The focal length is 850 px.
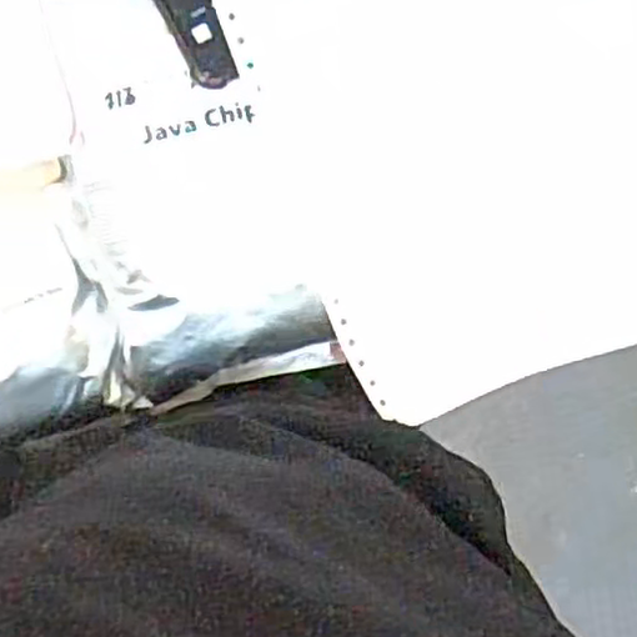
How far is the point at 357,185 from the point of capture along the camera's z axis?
46.2 cm

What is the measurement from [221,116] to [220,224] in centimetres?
5.8

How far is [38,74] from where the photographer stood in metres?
0.434

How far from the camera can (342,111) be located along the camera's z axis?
445 mm

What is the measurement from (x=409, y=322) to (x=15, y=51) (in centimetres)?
25.6

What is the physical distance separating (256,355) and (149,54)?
175 millimetres

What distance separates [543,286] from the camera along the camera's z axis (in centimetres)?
47.8

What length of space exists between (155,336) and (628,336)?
266 mm

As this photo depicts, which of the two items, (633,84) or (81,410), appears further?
(81,410)

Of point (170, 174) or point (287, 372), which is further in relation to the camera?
point (287, 372)

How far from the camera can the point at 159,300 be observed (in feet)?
1.526

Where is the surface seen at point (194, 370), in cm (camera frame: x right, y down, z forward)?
(-7.0, 2.9, 48.3)

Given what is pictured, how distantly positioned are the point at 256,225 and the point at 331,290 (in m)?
0.057

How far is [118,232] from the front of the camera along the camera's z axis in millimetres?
460

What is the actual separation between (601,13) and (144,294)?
0.934 ft

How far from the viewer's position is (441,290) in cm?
48.0

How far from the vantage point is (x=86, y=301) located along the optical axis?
487 millimetres

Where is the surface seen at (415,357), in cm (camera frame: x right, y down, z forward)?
(5.5, 2.2, 48.5)

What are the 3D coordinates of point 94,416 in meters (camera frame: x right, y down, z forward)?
(-0.132, 0.057, 0.505)

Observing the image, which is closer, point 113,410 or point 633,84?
point 633,84

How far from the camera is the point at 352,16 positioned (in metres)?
0.426
